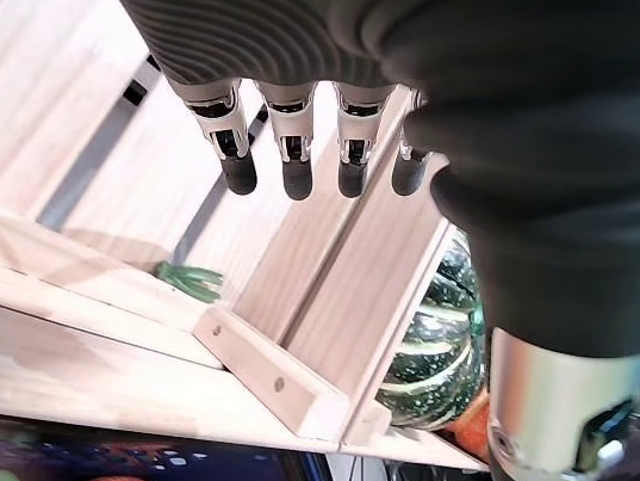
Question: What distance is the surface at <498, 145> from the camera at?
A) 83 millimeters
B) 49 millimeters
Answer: B)

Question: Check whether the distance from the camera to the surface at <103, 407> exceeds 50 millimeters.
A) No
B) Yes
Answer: B)

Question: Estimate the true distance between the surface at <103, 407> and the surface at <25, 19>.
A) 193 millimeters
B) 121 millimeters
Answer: A)

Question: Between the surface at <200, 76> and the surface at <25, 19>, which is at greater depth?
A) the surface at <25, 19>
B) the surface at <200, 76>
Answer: A)

